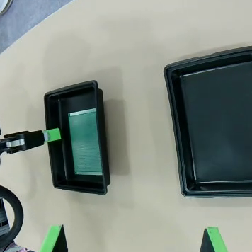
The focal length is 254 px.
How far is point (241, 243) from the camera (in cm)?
34.8
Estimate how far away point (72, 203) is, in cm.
54.7
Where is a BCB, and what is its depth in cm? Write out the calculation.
Pixel: (83, 151)
Opposite edges: (81, 111), (88, 174)
Apparent size = √((88 - 81)² + (174 - 111)²) = 63 px
Real size ≈ 12.0 cm
Depth = focal length · real size / apparent size = 254 · 12.0 / 63 = 48.4 cm
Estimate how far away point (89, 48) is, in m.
0.446
